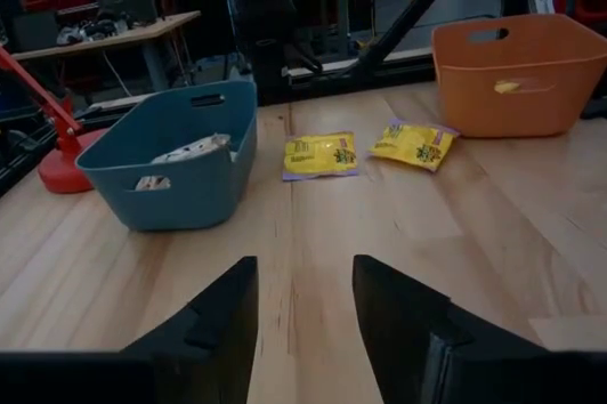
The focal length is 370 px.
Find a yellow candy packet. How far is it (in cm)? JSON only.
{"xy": [318, 154], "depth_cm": 40.9}
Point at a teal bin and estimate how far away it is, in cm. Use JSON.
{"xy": [181, 114], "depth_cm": 47.2}
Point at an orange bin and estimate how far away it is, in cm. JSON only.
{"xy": [504, 80], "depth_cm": 34.4}
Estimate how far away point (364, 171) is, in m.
0.381
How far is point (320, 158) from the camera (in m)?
0.404
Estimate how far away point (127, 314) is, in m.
0.276
